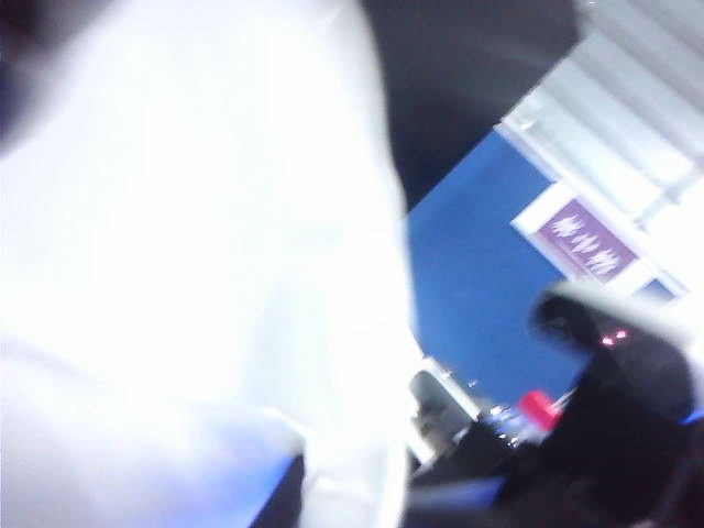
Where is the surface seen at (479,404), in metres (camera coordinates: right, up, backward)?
(0.125, -0.147, -0.530)

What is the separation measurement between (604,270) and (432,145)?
28.1 cm

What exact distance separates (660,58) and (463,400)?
0.58 m

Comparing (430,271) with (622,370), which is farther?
(430,271)

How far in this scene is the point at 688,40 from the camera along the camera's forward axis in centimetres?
70.3

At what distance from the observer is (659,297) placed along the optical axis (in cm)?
63.5

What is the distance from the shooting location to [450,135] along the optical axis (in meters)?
0.60

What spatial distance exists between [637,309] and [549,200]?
53.2 centimetres

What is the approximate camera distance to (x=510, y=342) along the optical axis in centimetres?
66.8

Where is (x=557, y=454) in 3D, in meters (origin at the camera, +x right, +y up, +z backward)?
(0.075, -0.072, -0.192)

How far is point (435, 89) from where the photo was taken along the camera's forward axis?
51.9 cm

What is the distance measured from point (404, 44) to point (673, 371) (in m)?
0.37

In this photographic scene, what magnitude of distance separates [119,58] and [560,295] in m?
0.17

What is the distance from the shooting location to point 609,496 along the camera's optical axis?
0.17 metres

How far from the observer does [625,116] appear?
0.72 metres

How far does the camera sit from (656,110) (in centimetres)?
70.8

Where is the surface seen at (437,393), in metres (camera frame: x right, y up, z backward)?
(0.076, -0.128, -0.498)

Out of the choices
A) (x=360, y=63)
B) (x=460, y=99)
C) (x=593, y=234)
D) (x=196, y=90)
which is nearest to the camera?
(x=196, y=90)

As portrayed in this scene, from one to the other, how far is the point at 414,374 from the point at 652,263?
0.36 metres

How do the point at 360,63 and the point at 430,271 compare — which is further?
the point at 430,271

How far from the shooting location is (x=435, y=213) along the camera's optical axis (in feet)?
2.29

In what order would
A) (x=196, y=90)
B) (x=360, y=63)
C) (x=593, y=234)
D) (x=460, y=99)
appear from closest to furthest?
(x=196, y=90) < (x=360, y=63) < (x=460, y=99) < (x=593, y=234)

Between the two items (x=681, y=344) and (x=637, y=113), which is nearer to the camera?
(x=681, y=344)
